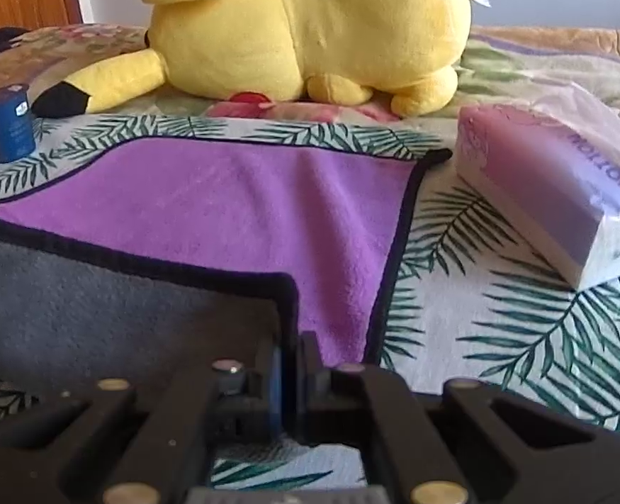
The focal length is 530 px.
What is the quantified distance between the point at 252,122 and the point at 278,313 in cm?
36.7

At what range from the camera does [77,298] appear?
169 mm

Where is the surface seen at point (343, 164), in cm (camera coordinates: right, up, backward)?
(2.6, 6.7, -39.9)

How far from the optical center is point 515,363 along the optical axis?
24.5 centimetres

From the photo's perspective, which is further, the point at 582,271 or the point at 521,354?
the point at 582,271

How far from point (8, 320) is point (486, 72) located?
592mm

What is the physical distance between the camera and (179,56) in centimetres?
54.9

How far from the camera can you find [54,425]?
0.074 m

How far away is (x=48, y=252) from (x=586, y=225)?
26.0 centimetres

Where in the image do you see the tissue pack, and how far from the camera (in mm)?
[570, 196], 268 mm

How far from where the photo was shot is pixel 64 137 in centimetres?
48.9

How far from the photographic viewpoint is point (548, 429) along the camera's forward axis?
73 millimetres

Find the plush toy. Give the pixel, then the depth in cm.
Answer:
(307, 18), 52.2 cm

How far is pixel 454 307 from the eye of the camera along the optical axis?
0.916 ft

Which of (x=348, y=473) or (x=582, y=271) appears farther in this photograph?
(x=582, y=271)

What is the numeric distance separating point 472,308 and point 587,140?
13.5 centimetres

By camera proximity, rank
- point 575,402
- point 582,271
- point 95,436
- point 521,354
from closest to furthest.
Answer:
1. point 95,436
2. point 575,402
3. point 521,354
4. point 582,271

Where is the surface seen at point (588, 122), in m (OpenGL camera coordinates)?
(0.185, 0.082, -0.305)

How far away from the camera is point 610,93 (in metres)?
0.558
